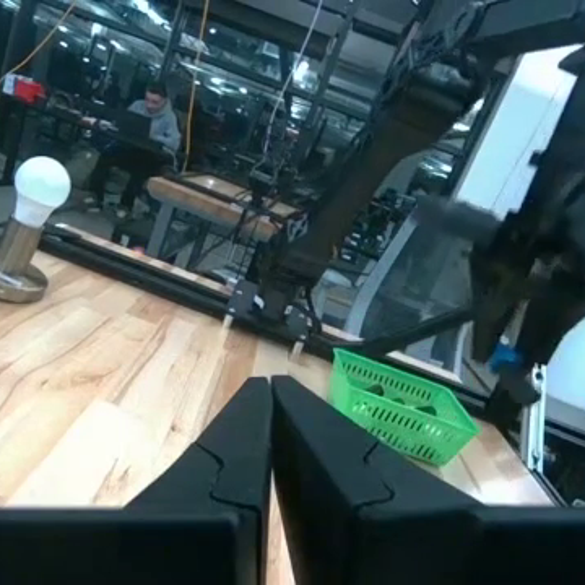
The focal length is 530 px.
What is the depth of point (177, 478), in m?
0.064
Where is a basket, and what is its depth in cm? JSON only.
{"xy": [426, 436], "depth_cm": 56.9}
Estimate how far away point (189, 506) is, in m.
0.058
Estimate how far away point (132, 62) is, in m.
3.469
